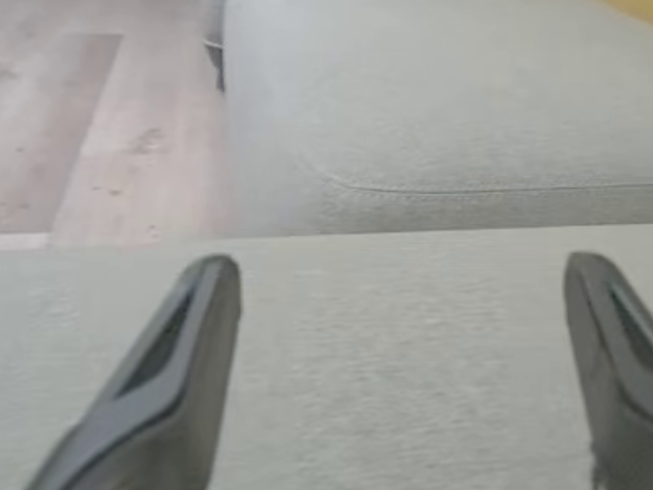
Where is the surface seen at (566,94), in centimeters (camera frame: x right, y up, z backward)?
(20.5, 12.9, -67.4)

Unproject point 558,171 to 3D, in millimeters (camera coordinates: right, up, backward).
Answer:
(172, 55, -587)

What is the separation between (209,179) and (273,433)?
1.16m

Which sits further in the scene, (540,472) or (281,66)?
(281,66)

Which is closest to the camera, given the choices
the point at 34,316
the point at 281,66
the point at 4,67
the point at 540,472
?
the point at 540,472

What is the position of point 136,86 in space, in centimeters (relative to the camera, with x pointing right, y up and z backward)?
(-42.1, 35.7, -185.2)

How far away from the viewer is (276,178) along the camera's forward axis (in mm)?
648

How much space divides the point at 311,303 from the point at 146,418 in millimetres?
267

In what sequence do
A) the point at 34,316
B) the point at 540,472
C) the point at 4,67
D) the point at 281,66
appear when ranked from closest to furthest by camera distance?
1. the point at 540,472
2. the point at 34,316
3. the point at 281,66
4. the point at 4,67

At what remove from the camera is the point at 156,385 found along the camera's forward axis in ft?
0.28

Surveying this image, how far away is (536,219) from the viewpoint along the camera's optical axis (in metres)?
0.58

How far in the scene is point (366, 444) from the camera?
26.0 cm

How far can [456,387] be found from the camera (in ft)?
0.93

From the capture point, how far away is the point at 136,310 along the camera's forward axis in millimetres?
341

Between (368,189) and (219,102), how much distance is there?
1.25 m

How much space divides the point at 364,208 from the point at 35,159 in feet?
3.42

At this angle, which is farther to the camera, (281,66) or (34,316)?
(281,66)

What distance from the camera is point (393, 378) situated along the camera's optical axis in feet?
0.95

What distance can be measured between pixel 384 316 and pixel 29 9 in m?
2.49

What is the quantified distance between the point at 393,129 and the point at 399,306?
0.31m

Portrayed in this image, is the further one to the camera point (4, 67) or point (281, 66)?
point (4, 67)

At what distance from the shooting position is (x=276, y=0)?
42.28 inches

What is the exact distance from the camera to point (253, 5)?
1.13 meters
